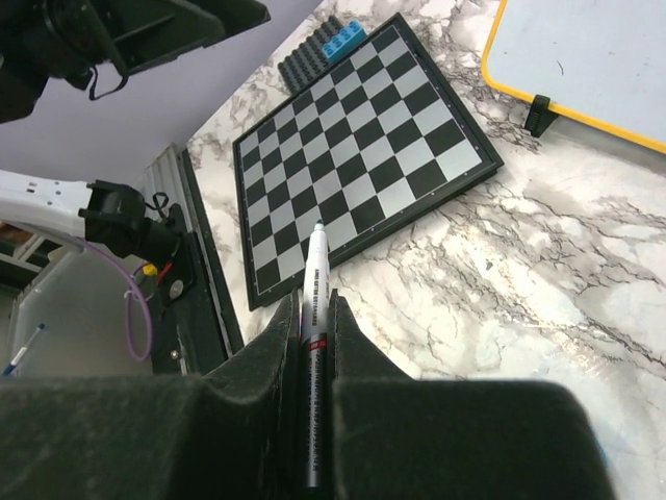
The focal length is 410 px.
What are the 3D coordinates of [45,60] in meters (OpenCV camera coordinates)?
(-0.257, -0.169, 0.358)

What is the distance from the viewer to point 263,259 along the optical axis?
0.505m

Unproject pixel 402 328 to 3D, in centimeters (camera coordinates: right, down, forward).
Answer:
(6.3, 7.2, 38.7)

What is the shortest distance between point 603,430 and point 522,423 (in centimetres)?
30.7

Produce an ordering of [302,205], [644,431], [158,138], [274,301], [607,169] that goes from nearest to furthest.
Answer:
[644,431] < [607,169] < [274,301] < [302,205] < [158,138]

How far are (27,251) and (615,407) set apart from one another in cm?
287.9

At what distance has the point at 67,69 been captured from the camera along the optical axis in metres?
0.369

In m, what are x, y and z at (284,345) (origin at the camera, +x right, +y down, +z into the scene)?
(-0.013, 0.023, 0.101)

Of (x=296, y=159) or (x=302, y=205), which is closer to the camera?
(x=302, y=205)

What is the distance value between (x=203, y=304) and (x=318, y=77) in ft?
1.211

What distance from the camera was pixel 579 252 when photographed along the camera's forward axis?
1.068ft

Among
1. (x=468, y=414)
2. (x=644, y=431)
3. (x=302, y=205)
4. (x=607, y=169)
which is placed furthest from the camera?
(x=302, y=205)

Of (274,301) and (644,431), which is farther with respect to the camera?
(274,301)

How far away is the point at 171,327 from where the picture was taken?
58.7 centimetres

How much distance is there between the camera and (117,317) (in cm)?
68.8

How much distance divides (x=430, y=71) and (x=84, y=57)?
1.162ft

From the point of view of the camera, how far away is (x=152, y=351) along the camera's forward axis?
0.589m

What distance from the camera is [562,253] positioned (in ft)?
1.090

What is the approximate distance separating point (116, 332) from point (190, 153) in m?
0.352

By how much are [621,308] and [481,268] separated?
0.109 meters

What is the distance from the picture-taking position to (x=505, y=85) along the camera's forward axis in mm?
382

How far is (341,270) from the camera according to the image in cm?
45.7
